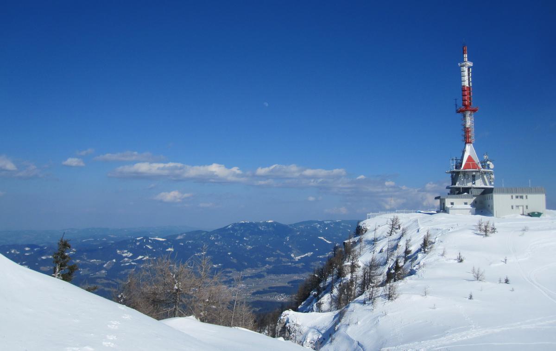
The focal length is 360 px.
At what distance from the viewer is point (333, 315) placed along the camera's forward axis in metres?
27.4

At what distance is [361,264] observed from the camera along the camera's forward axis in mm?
42375

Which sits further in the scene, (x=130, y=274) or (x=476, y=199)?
(x=476, y=199)

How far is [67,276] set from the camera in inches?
1304

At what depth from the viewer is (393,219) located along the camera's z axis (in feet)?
171

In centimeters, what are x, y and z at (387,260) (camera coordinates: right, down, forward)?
(1198, 925, 3988)

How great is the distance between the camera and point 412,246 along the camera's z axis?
40062mm

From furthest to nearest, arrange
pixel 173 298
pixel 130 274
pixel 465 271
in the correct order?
pixel 130 274, pixel 465 271, pixel 173 298

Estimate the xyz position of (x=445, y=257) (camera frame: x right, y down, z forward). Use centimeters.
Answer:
(1507, 736, 3281)

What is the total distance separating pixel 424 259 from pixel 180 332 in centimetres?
2745

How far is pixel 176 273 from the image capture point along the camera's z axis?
24.9 metres

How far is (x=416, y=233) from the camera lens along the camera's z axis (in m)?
43.9

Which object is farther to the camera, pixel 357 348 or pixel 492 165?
pixel 492 165

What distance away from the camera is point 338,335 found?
21.7 metres

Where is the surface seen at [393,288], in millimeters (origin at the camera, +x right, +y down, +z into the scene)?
(7580, 7398, 23906)

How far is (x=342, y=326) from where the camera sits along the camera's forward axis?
22.8 m

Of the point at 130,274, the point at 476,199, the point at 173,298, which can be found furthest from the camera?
the point at 476,199

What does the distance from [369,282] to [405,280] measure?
201 inches

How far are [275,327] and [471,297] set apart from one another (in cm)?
1500

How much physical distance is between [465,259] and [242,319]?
19.7 m

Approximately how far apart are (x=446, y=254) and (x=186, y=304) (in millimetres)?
23392

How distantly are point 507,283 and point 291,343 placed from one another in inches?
696

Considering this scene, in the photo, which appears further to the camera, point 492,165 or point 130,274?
point 492,165
